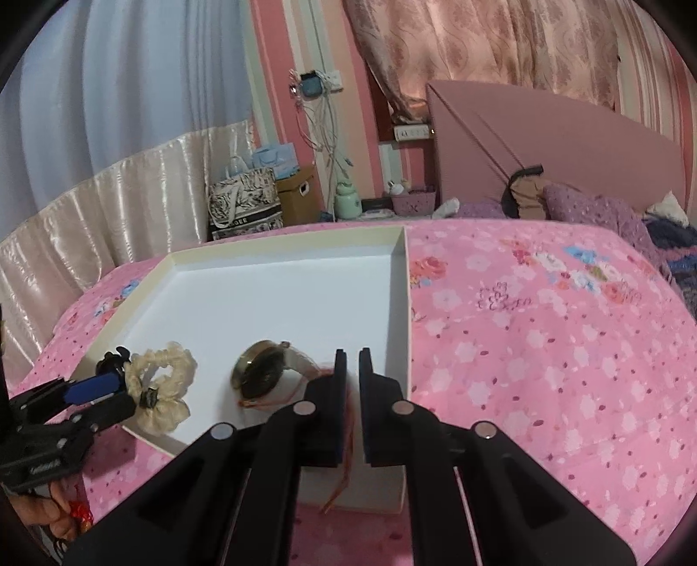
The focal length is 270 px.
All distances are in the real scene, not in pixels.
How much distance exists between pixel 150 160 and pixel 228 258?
0.531 meters

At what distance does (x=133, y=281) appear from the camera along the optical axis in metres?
0.348

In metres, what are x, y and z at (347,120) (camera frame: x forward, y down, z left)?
(0.985, -0.700, 0.006)

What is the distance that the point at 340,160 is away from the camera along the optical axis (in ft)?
3.588

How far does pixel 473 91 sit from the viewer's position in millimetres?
770

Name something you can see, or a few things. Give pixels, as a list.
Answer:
- thin red cord (348, 439)

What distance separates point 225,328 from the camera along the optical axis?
23.0cm

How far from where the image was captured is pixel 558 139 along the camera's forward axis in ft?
2.501

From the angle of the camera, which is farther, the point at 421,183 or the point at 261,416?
the point at 421,183

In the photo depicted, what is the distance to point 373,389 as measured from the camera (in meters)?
0.092

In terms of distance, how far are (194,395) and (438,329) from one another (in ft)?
0.637

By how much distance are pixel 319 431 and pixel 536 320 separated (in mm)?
173

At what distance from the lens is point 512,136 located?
81.2 cm

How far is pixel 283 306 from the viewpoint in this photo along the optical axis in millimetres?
243

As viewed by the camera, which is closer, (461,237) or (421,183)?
(461,237)

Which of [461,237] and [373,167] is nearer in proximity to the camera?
[461,237]

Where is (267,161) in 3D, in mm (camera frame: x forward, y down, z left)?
(1038, -539, 355)

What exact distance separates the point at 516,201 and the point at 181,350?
107.4 centimetres
